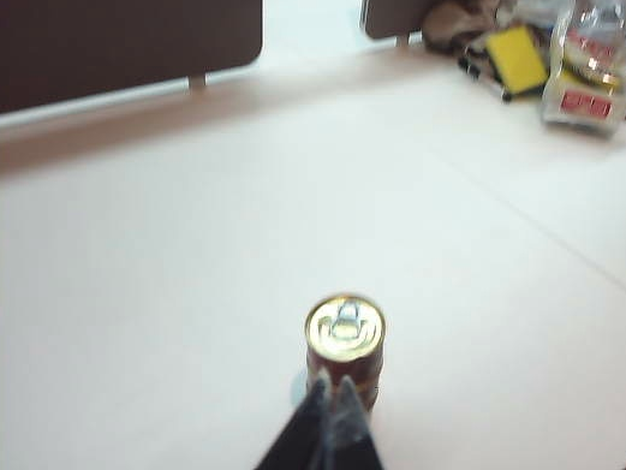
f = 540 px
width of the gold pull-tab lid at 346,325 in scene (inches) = 2.0
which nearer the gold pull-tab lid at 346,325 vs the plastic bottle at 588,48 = gold pull-tab lid
